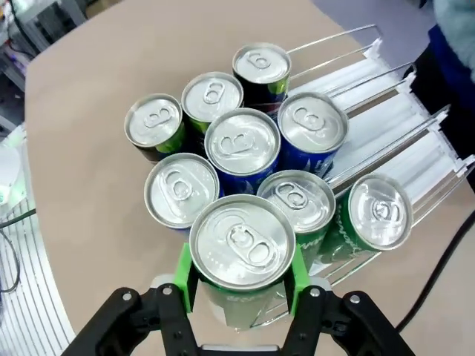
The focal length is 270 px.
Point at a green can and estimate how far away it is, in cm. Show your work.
Pixel: (241, 253)
Opposite edges: (190, 230), (279, 281)
Span in pixels = sqrt((279 - 190)^2 + (281 - 230)^2) = 103 px
Physical span ≈ 4.6 cm
Distance from the camera = focal length * physical span / span in pixels = 270 * 4.6 / 103 = 12.1 cm
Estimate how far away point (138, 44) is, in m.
0.417
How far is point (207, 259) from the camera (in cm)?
11.4
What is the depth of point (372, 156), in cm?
31.0
